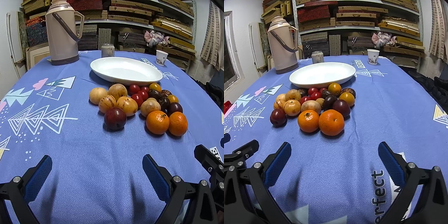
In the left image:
| the dark plum @ <115, 118> aperture needed (centimetres) | 3.9 |
| nearer to lens (the blue cloth @ <89, 163> / the cup @ <160, 57>) | blue cloth |
| closer to camera (the flask @ <62, 34> vs the dark plum @ <115, 118>) | dark plum |
